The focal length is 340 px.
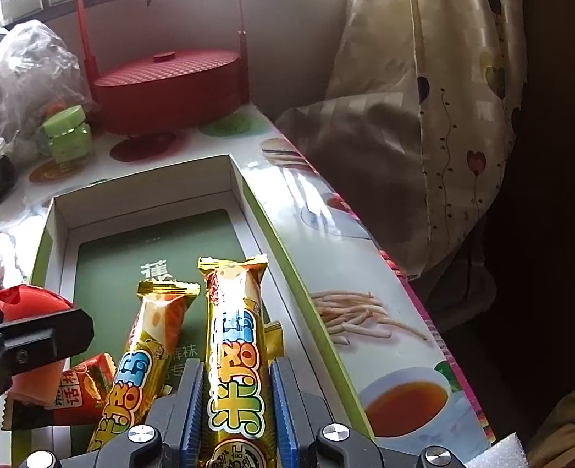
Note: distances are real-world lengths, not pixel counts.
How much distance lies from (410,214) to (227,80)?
345 millimetres

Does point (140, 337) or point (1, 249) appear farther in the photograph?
point (1, 249)

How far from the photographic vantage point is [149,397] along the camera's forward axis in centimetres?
12.4

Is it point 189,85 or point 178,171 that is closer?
point 178,171

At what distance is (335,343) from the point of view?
175 mm

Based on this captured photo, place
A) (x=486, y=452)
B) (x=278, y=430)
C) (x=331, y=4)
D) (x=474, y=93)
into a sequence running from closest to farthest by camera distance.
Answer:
(x=278, y=430) < (x=486, y=452) < (x=474, y=93) < (x=331, y=4)

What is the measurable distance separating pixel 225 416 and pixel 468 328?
33.03 inches

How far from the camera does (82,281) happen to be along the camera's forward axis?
199mm

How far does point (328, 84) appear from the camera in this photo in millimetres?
673

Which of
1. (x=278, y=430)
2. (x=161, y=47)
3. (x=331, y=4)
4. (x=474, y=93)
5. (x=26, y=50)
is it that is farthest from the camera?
(x=331, y=4)

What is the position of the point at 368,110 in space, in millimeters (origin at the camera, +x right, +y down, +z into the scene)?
(143, -212, 543)

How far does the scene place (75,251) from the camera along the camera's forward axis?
0.220 m

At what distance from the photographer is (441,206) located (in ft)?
1.668

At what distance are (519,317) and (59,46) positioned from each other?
3.318 feet

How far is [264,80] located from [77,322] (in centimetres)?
62.1

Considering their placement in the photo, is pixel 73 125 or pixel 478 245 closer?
pixel 73 125

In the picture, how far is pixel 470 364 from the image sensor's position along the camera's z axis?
687 mm

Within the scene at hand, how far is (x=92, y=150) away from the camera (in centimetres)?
36.0

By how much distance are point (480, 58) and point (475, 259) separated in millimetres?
379

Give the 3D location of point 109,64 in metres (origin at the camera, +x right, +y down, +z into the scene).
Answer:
(-0.295, -0.314, 0.484)

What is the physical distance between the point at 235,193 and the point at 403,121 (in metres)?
0.386

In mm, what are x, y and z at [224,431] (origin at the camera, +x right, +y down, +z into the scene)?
(-17, 57, 85)

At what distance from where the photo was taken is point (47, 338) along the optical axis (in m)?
0.089
